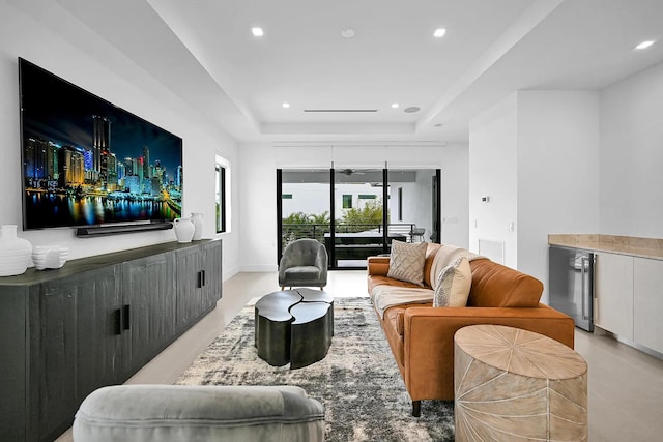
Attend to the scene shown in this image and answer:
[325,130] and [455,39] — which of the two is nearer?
[455,39]

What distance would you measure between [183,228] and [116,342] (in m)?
1.71

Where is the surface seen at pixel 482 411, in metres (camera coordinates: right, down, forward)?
(0.69, 0.87, 1.56)

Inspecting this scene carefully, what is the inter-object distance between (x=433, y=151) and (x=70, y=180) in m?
6.21

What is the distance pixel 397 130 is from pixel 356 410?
17.2 ft

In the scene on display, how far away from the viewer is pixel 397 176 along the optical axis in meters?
7.25

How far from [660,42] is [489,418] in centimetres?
359

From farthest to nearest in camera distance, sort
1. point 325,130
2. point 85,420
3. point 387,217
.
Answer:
point 387,217
point 325,130
point 85,420

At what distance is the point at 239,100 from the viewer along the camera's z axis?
471 cm

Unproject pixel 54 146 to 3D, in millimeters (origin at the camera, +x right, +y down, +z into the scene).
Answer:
(-1867, -503, 2299)

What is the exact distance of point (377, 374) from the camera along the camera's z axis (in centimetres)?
253

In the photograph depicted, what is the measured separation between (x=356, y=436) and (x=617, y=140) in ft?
13.7

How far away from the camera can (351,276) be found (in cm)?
644

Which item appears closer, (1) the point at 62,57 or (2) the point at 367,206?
(1) the point at 62,57

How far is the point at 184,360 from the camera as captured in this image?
2816 millimetres

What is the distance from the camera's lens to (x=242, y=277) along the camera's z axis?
6.39 meters

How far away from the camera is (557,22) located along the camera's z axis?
2613 millimetres

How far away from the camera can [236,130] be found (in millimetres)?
5980

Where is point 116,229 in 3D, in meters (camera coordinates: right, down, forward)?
(-1.88, 0.07, 2.98)

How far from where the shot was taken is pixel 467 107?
15.5 feet

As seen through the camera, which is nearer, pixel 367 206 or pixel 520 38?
pixel 520 38

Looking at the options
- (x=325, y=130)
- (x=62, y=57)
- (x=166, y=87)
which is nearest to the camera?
(x=62, y=57)

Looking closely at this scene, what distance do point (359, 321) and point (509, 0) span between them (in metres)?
3.19
